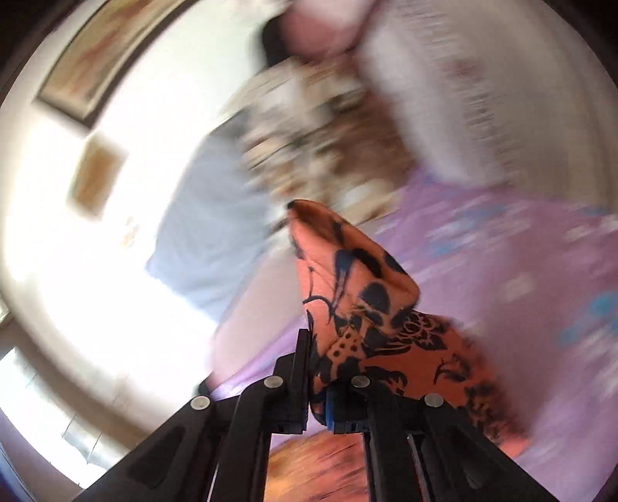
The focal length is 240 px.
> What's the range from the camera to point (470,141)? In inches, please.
10.8 inches
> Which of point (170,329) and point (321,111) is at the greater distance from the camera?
point (170,329)
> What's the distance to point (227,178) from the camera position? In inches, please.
23.6 inches
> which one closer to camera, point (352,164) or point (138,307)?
point (352,164)
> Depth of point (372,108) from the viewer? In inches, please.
14.7 inches
